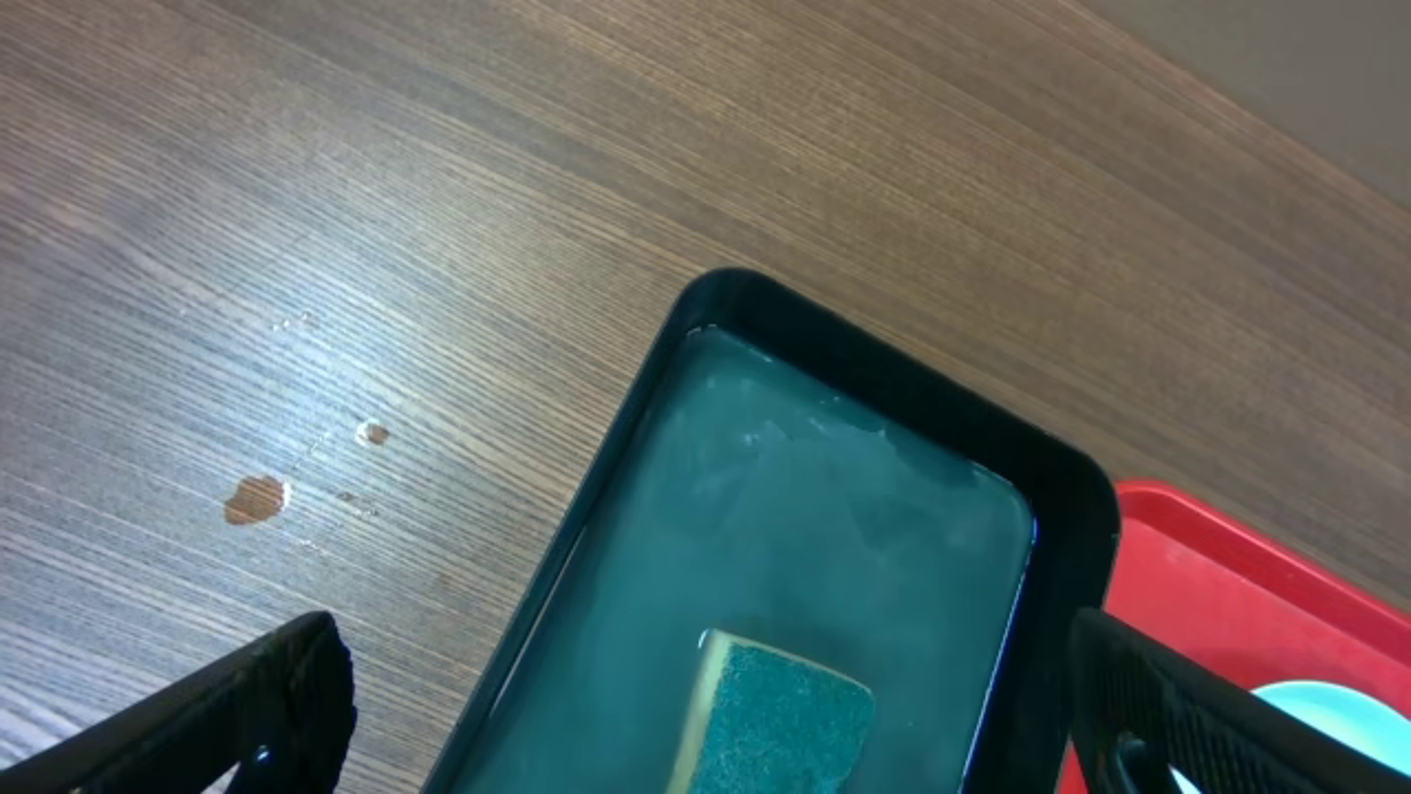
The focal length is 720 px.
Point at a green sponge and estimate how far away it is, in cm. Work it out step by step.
Location: (781, 713)
Opposite edges: (691, 711), (855, 754)
Apparent size = √((855 - 691)² + (754 - 711)²) = 170 px
True size ≈ 5.6 cm
Depth = focal length · true size / apparent size = 720 · 5.6 / 170 = 23.7 cm
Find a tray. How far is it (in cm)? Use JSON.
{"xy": [1218, 592], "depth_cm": 31.3}
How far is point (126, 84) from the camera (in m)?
0.261
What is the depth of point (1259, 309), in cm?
36.6
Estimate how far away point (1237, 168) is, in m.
0.389
